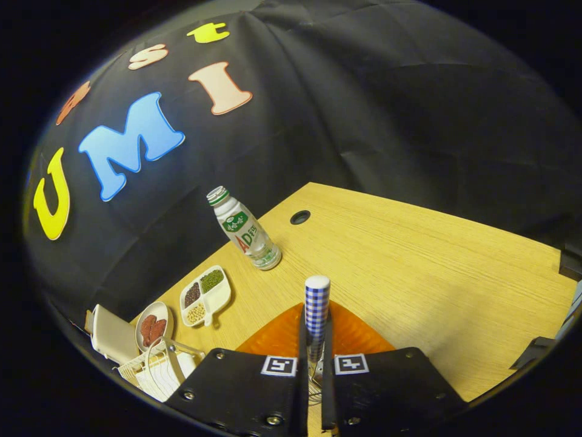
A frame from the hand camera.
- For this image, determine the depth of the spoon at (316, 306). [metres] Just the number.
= 0.095
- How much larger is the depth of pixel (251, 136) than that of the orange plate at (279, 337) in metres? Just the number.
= 0.620
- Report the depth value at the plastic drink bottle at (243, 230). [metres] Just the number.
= 0.349
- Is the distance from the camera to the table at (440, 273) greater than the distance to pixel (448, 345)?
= Yes.
